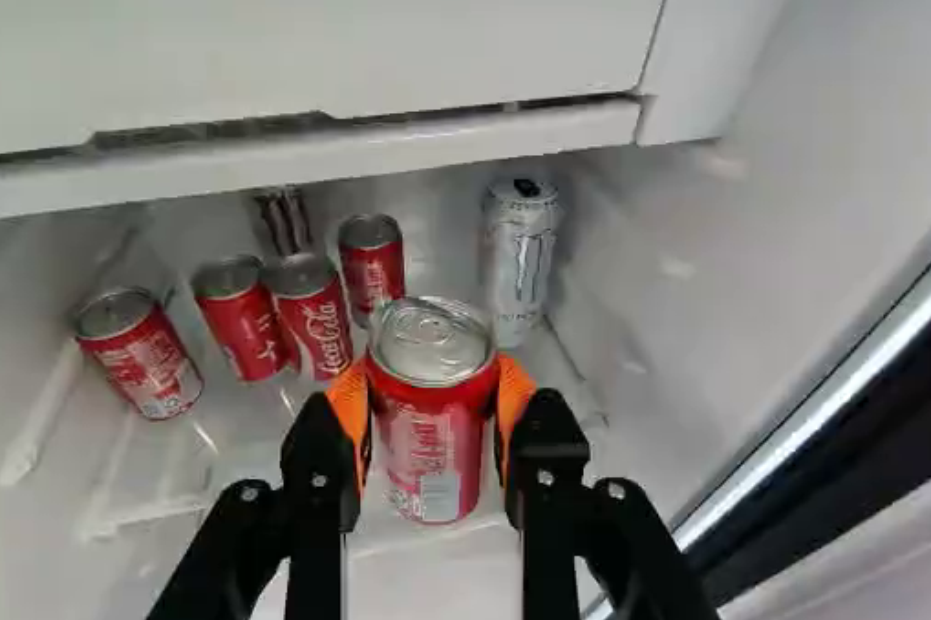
To grasp the slim silver can at x=522, y=255, what opening width is needed? In metres, please.
0.049

which one closer to camera, the silver lid at x=434, y=341 or the slim silver can at x=522, y=255?
silver lid

